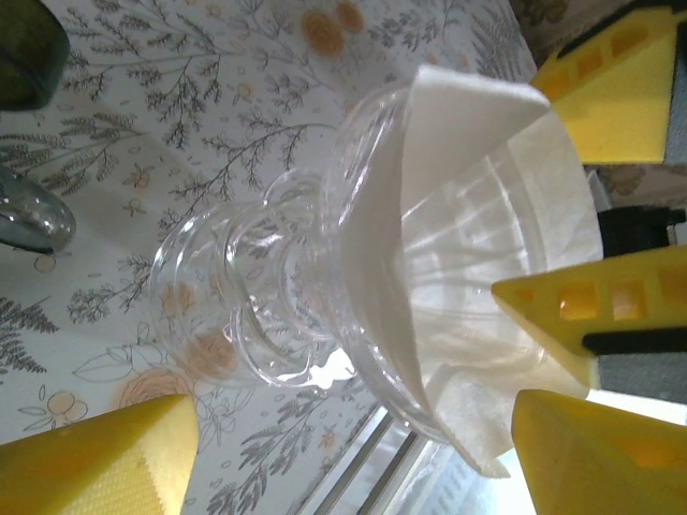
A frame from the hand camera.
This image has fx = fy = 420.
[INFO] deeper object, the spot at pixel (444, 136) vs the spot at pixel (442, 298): The spot at pixel (442, 298)
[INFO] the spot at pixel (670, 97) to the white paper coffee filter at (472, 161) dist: 6.4 cm
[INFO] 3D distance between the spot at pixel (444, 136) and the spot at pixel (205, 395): 19.5 cm
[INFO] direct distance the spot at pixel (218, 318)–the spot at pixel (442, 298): 14.5 cm
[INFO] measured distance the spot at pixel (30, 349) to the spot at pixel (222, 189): 13.0 cm
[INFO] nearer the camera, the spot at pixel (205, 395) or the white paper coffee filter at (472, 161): The white paper coffee filter at (472, 161)
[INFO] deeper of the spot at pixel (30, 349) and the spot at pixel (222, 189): The spot at pixel (222, 189)
